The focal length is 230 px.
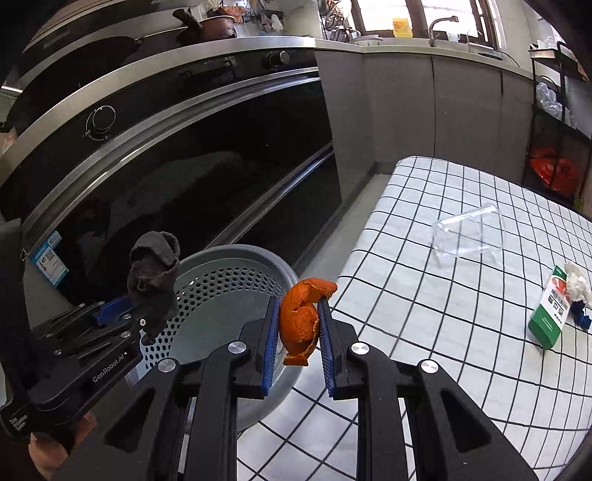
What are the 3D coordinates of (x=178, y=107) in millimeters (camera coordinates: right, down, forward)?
(-215, -263, 310)

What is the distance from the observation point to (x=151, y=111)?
276 mm

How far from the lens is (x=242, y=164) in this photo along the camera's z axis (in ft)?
1.600

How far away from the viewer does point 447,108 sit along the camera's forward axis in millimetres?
755

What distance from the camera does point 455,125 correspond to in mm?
785

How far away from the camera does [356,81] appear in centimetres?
79.9

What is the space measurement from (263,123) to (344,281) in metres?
0.444

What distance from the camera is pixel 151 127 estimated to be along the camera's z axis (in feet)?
0.956

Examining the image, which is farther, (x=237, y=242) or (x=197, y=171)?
(x=237, y=242)

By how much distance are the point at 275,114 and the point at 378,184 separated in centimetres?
84.1

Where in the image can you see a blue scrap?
(583, 320)

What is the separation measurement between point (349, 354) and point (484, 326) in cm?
21.5

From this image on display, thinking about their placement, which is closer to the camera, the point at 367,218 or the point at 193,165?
the point at 193,165

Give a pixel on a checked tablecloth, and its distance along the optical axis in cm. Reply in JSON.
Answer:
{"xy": [444, 296], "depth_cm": 21.8}

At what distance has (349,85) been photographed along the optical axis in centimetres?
76.1

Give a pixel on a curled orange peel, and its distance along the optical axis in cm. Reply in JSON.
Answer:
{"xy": [302, 314], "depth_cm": 10.4}

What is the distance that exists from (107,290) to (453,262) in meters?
0.547

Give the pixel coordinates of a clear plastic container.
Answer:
(470,236)

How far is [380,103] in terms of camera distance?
952mm

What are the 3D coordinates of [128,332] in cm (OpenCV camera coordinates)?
(-9.8, 4.6, 9.9)

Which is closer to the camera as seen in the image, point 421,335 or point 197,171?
point 421,335
